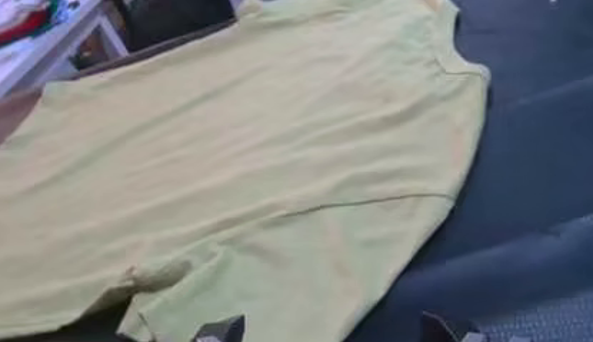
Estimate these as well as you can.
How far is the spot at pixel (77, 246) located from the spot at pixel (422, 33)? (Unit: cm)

about 36.6 centimeters

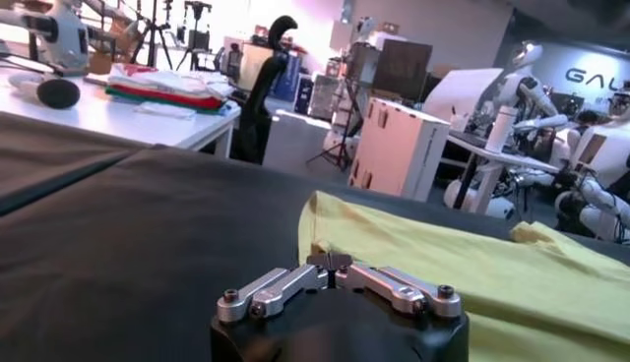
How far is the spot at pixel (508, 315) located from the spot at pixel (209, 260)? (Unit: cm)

about 29.0 centimeters

